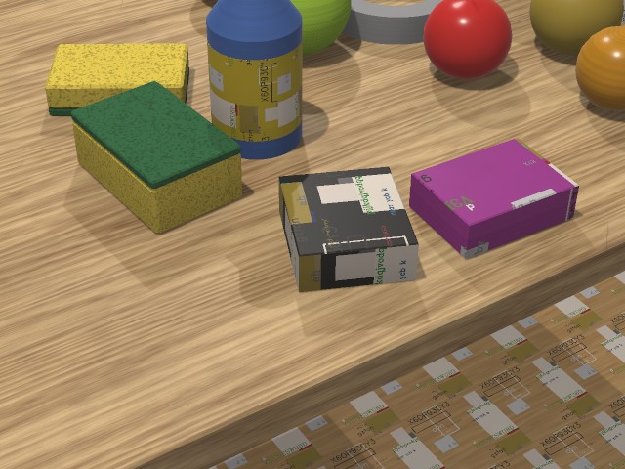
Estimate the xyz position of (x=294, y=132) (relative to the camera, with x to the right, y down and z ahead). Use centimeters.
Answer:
(-1.2, -7.0, 78.4)

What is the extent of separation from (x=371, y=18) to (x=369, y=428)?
1.07 metres

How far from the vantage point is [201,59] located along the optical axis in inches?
34.99

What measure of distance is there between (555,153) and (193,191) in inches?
9.99

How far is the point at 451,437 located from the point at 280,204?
1.19 meters

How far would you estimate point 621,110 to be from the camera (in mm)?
820

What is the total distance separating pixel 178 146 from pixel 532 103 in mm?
277

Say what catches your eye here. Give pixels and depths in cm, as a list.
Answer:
- box (492, 196): 70.3 cm

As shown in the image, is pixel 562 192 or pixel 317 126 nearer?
pixel 562 192

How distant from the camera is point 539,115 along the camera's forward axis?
2.715 ft

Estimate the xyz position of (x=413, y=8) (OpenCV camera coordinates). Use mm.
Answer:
(80, -178, 906)

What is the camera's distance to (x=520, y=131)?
811 millimetres

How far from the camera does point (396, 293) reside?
67.3cm

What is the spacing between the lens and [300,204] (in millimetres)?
693

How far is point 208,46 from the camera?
751 mm

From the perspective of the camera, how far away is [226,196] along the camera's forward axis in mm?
735

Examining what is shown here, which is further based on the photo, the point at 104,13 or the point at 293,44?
the point at 104,13
